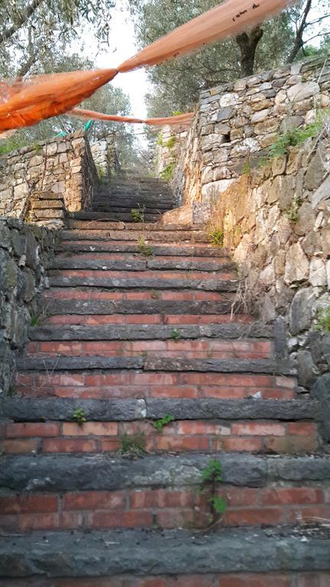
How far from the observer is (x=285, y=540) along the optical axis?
1.88m

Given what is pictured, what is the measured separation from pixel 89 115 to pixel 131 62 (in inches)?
128

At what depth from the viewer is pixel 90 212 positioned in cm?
646

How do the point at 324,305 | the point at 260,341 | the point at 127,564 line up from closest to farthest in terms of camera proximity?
the point at 127,564 → the point at 324,305 → the point at 260,341

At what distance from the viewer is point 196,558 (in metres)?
1.80

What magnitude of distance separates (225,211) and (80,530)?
342cm

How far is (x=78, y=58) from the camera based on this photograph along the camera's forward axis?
857 cm

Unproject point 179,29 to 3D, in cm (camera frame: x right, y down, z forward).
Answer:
(13, -234, 413)

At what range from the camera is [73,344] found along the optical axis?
120 inches

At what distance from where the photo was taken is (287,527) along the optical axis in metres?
2.03

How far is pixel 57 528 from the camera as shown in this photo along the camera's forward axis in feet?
6.57

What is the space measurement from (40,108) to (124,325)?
2685 mm

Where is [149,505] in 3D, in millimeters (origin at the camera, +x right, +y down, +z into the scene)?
(-70, 941, 2070)

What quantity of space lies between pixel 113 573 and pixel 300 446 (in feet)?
3.72

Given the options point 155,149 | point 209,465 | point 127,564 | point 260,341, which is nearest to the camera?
point 127,564

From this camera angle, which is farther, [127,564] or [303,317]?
[303,317]

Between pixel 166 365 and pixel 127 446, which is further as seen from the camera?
pixel 166 365

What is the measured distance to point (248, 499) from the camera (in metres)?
2.11

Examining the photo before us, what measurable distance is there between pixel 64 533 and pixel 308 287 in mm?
1783

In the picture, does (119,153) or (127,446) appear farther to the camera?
(119,153)

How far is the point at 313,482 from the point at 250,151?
5164 mm

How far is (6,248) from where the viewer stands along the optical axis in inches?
107

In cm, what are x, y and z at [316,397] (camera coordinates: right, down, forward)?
(83, 57, 255)
